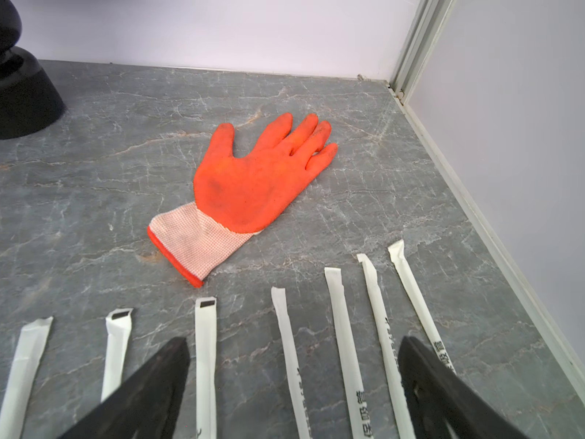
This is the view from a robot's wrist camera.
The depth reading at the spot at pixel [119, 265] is 19 centimetres.
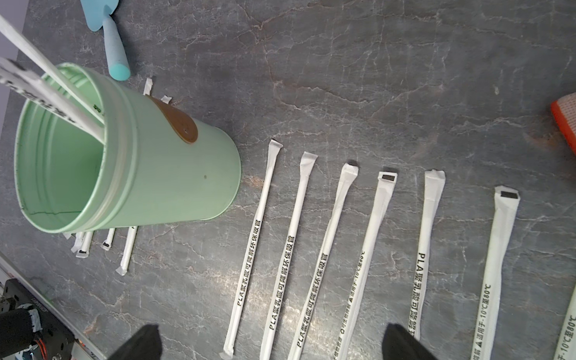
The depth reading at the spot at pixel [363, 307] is 24 centimetres.
